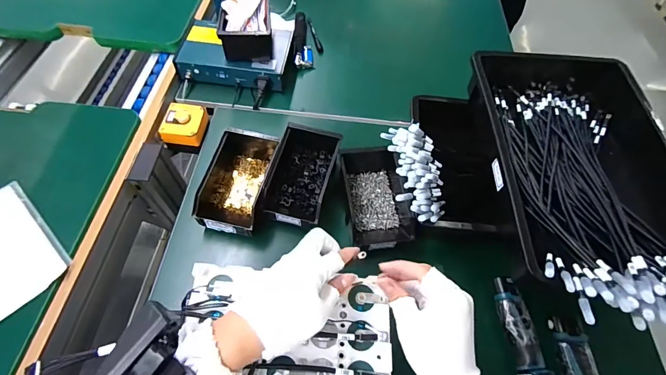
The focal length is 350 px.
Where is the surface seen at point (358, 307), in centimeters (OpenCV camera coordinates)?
(3.1, 14.2, 41.9)

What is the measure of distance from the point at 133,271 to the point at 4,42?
597mm

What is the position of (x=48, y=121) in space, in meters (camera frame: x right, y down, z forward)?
(-0.514, -0.119, 0.636)

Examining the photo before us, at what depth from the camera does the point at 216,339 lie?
0.30m

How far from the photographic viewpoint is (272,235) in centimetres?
60.6

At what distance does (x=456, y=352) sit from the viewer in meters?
0.34

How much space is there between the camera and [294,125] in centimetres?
63.8

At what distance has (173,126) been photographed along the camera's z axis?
0.66 m

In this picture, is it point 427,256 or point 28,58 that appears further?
point 28,58

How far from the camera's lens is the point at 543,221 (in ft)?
1.68

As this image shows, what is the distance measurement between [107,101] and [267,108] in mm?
765

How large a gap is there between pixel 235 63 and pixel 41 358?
58.2 centimetres

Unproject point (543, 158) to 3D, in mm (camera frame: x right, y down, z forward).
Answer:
(355, -49, 594)

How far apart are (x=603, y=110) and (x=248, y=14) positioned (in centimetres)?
71.6

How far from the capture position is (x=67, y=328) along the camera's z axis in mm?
509

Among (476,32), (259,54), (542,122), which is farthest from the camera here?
(476,32)

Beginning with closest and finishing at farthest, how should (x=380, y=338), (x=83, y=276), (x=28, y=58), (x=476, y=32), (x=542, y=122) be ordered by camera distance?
(x=380, y=338), (x=83, y=276), (x=542, y=122), (x=28, y=58), (x=476, y=32)

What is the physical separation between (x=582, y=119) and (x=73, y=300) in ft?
2.96

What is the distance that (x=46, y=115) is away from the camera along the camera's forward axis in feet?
2.11

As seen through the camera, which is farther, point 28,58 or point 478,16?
point 478,16

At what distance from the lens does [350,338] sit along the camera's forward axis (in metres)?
0.39

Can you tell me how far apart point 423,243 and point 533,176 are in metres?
0.21

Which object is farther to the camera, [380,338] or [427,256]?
[427,256]
